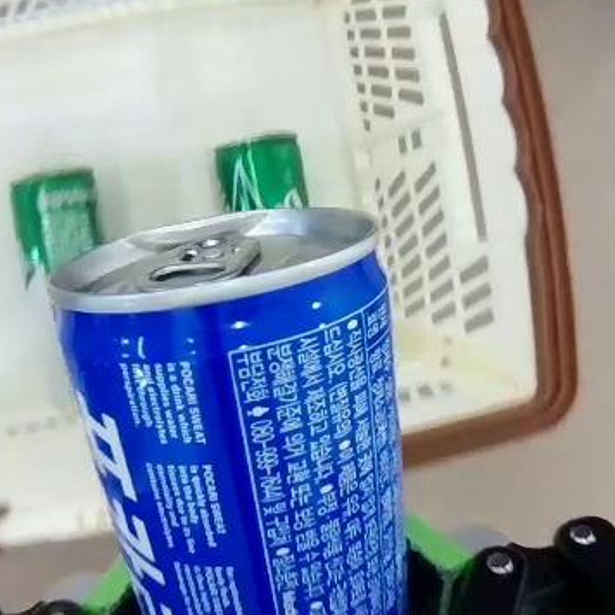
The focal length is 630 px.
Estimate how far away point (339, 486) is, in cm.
9.1
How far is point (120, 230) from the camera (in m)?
0.388
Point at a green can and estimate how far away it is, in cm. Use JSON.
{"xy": [261, 175], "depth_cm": 31.4}
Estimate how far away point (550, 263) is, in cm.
21.6
